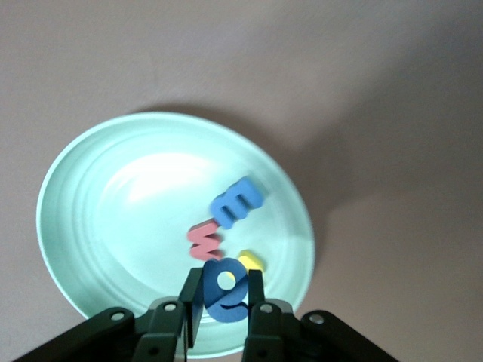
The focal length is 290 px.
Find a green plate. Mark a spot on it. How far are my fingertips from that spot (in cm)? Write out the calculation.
Where the fingertips would meet: at (225, 294), depth ≈ 16.4 cm
Green plate: at (124, 192), depth ≈ 22.0 cm
Ahead = object depth − fingertip depth = 22.0 − 16.4 = 5.6 cm
Right of the fingertips ≈ -7.9 cm
Down from the fingertips ≈ -5.6 cm
Distance = √(ahead² + right² + down²) = √(5.6² + (-7.9)² + (-5.6)²) = 11.2 cm
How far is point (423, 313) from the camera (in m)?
0.238
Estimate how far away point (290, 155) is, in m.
0.203
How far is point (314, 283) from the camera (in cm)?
23.7
